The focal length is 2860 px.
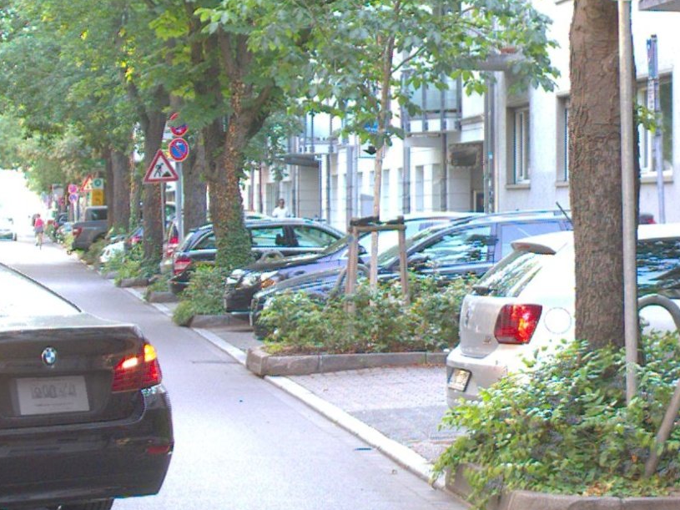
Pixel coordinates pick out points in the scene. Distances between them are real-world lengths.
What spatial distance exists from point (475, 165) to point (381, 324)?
31.6 m

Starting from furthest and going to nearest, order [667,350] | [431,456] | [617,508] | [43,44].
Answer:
1. [43,44]
2. [431,456]
3. [667,350]
4. [617,508]

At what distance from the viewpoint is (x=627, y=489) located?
46.6 feet

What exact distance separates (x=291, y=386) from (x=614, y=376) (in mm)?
11572

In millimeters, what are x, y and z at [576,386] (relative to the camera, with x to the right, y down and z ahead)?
(1244, 687, 15068)

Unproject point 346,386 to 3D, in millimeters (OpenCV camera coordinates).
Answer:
(63, 1183, 25999)

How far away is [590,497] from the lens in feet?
46.3

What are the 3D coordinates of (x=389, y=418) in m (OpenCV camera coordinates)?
(0.37, 1.23, 21.72)

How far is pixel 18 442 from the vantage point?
12168 mm

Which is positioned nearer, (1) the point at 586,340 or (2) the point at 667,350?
(2) the point at 667,350

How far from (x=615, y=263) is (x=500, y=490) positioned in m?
1.48

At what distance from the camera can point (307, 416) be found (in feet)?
74.3

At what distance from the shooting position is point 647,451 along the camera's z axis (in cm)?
1429

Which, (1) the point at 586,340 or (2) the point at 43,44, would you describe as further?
(2) the point at 43,44

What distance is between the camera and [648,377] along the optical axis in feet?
49.0

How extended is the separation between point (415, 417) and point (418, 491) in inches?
212

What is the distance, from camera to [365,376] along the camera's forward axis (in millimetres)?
27123

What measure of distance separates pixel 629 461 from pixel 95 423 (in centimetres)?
321

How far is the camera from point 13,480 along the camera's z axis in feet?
39.7

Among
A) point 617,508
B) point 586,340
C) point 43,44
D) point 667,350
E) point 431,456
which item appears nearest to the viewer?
point 617,508

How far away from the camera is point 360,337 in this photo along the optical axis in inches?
1196

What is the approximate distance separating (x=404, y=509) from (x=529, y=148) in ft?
127
